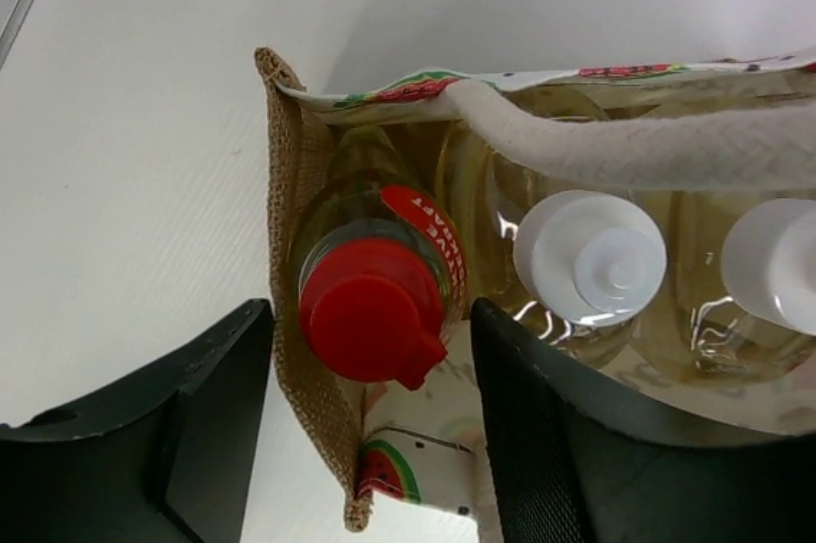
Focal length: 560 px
What direction, left or right, puts the gripper in line with the white cap @ x=588, y=253? With the gripper as reference, the white cap @ x=588, y=253 sits to the right.
Compute the lateral displacement of the canvas bag @ x=351, y=420 from the center of the fingertips. The lateral move that lines the hand up with the canvas bag @ x=351, y=420 is 0.5 cm to the left.
Estimate the camera's range to the canvas bag @ x=351, y=420. Seen from the camera, the canvas bag @ x=351, y=420 lies at a depth of 17.7 cm.
